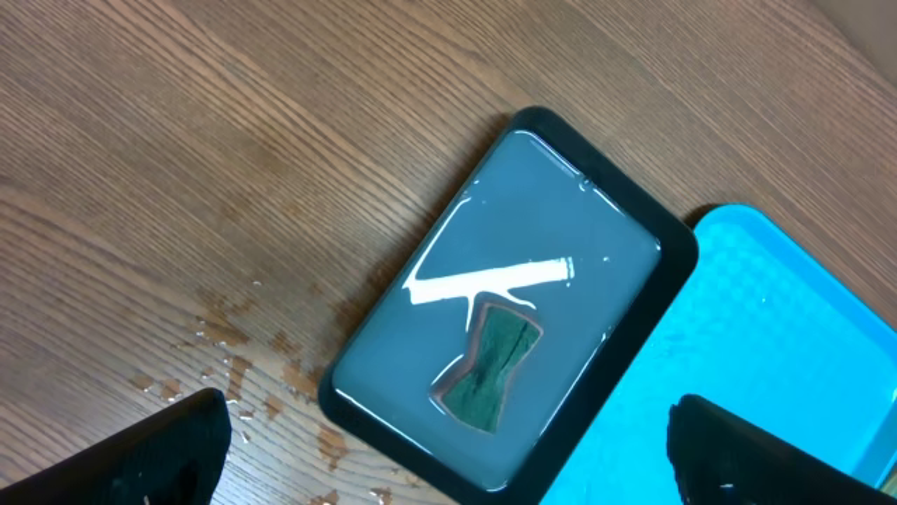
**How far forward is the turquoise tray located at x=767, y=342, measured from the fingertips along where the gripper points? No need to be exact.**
27 cm

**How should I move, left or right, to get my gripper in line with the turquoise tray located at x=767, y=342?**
Right

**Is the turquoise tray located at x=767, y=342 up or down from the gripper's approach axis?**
Down

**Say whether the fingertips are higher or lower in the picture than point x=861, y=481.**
Higher

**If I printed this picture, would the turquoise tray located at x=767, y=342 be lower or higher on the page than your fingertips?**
Higher

